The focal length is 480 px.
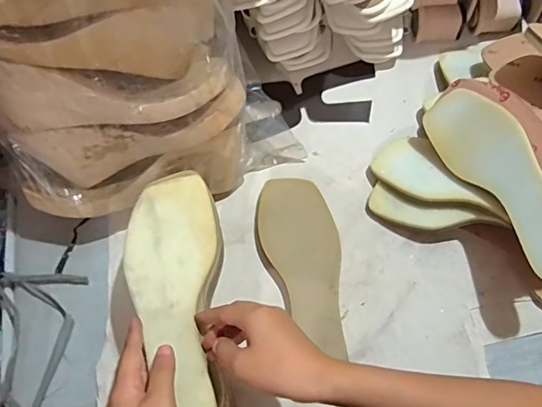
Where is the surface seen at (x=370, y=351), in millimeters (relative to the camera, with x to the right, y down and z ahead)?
(109, 161, 503)

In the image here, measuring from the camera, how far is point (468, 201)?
0.494 meters

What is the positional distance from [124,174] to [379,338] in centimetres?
33.4

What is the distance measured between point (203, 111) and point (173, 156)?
7.2 centimetres

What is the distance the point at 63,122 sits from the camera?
49.3 cm

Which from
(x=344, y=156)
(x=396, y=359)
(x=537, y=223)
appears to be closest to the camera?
(x=537, y=223)

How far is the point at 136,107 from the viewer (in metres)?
0.474

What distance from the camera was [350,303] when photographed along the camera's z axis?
0.524 m

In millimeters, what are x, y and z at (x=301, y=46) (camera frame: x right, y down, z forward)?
(42, -195, 599)

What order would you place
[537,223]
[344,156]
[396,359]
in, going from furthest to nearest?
[344,156], [396,359], [537,223]

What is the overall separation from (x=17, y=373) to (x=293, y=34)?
0.487 meters

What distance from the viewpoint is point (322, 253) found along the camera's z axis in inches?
20.73

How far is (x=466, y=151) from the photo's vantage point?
490 mm

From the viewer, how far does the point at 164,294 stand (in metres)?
0.456

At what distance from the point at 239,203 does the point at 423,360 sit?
27.9 centimetres

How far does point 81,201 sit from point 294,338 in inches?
11.50

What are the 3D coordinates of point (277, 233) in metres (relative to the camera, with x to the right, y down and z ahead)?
(0.011, 0.034, 0.543)

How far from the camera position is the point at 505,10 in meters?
0.611

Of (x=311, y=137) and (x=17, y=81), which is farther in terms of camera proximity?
(x=311, y=137)

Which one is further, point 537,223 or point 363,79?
point 363,79

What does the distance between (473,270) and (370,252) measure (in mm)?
121

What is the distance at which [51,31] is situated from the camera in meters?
0.417
